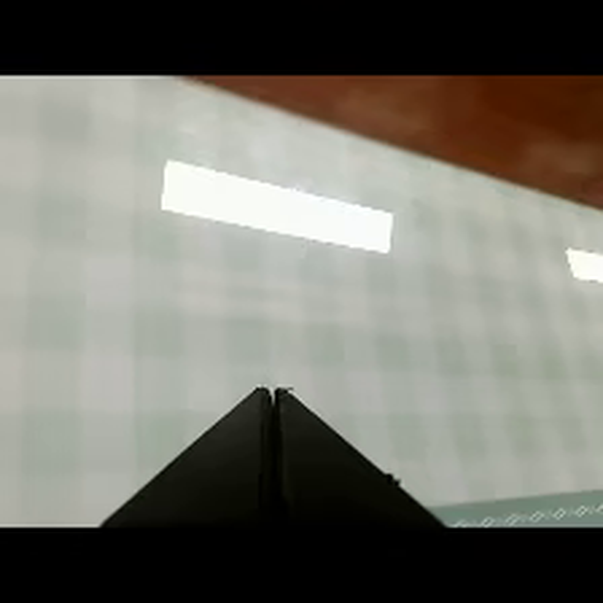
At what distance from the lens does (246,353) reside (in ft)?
1.71

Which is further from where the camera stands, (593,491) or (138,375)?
(593,491)

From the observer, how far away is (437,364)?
2.061ft

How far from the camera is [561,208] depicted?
0.86 meters

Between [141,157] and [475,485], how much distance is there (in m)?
0.41

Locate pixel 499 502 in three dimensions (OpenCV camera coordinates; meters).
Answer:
(0.203, 0.177, 0.601)

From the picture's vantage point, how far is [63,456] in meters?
0.42

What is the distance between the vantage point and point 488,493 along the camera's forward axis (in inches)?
23.57

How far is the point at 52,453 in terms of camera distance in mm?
420

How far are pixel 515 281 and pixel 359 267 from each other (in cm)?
22.8

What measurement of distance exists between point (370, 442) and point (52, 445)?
0.26 m

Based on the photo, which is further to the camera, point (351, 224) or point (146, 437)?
point (351, 224)

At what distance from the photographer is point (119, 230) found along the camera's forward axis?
1.646ft

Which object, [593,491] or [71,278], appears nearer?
[71,278]

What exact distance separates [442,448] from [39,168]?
1.368 ft

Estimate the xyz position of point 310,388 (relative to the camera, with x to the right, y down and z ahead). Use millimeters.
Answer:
(25, 65, 542)

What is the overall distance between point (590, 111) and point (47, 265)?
57.8 cm

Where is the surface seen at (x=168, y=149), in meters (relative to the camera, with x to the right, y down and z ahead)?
(-0.096, -0.139, 0.552)

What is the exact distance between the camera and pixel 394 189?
2.273 feet

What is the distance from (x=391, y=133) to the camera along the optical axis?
0.71m

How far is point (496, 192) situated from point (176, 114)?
424 mm
